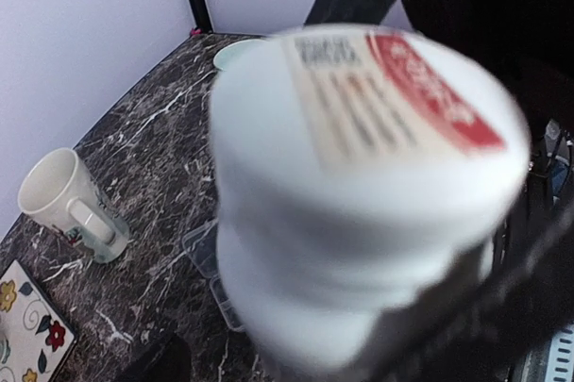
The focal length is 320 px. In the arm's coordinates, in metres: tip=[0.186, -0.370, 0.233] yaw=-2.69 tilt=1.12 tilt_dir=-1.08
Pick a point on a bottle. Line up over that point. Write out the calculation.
Bottle: pixel (370, 149)
Where the gripper would land: (302, 350)
Offset right in the image ≈ 0.014 m
Offset up in the image ≈ 0.001 m
Image right, in the arm's axes = (cos(yaw), sin(yaw)) = (cos(-2.69), sin(-2.69)) = (-0.900, -0.436)
Image up, in the arm's axes = (-sin(yaw), cos(yaw)) = (0.436, -0.900)
Move = offset right × image right + offset up × image up = 0.014 × (-0.900, -0.436) + 0.001 × (0.436, -0.900) = (-0.012, -0.007) m
Goal = tip + move = (0.186, -0.370) + (-0.012, -0.007) = (0.174, -0.377) m
Length of the move = √((-0.012)² + (-0.007)²) = 0.014 m
Lined up before the move (within 0.02 m)? 0.014 < 0.02, so yes
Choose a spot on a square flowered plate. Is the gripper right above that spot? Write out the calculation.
Square flowered plate: pixel (36, 340)
Where the gripper would land: (302, 350)
Offset right in the image ≈ -0.365 m
Offset up in the image ≈ 0.011 m
Image right, in the arm's axes = (cos(yaw), sin(yaw)) = (cos(-2.69), sin(-2.69)) = (-0.900, -0.436)
Image up, in the arm's axes = (-sin(yaw), cos(yaw)) = (0.436, -0.900)
Move = offset right × image right + offset up × image up = -0.365 × (-0.900, -0.436) + 0.011 × (0.436, -0.900) = (0.333, 0.149) m
Goal = tip + move = (0.186, -0.370) + (0.333, 0.149) = (0.519, -0.221) m
Length of the move = √(0.333² + 0.149²) = 0.365 m
Lined up (within 0.02 m)? 0.365 ≥ 0.02, so no
